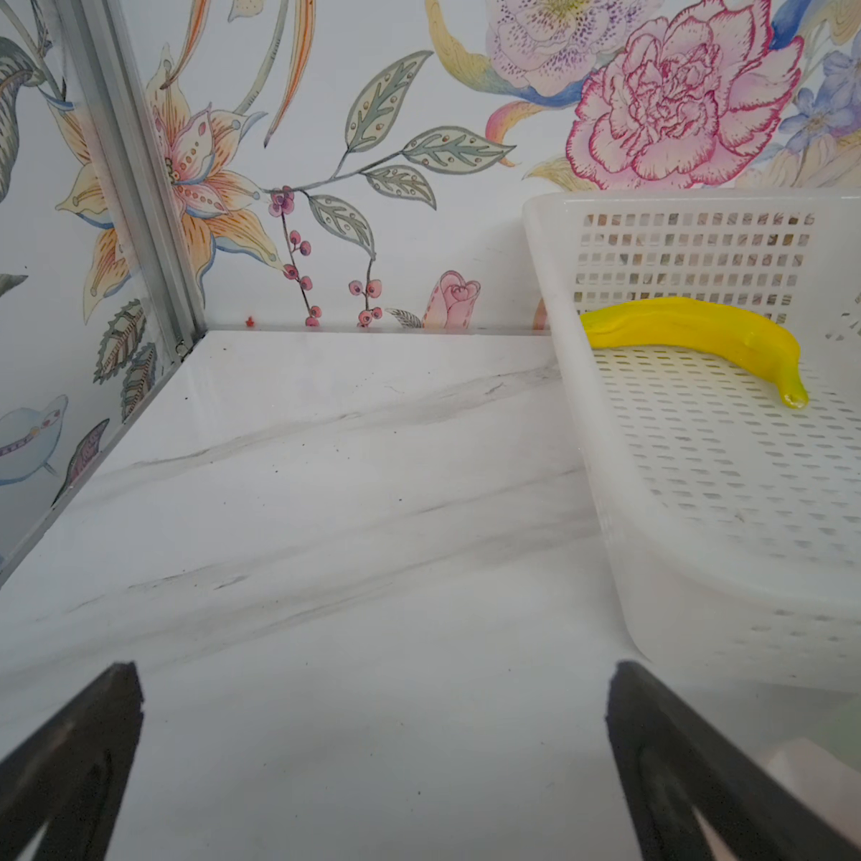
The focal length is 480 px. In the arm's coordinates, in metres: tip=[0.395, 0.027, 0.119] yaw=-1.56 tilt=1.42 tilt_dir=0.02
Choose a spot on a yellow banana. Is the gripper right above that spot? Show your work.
Yellow banana: at (692, 328)
Spot straight below the gripper: below the image
Gap right in the image ≈ 0.239 m
Gap up in the image ≈ 0.283 m
Image right, in the arm's axes = (cos(yaw), sin(yaw)) = (cos(-1.56), sin(-1.56)) = (0.011, -1.000)
Image up, in the arm's axes = (-sin(yaw), cos(yaw)) = (1.000, 0.011)
Move = gap right × image right + gap up × image up = 0.239 × (0.011, -1.000) + 0.283 × (1.000, 0.011) = (0.286, -0.236) m
Target = tip + move = (0.395, 0.027) + (0.286, -0.236) = (0.681, -0.209) m
Distance to move = √(0.286² + (-0.236)²) = 0.371 m
Lined up (within 0.02 m)? 0.371 ≥ 0.02, so no
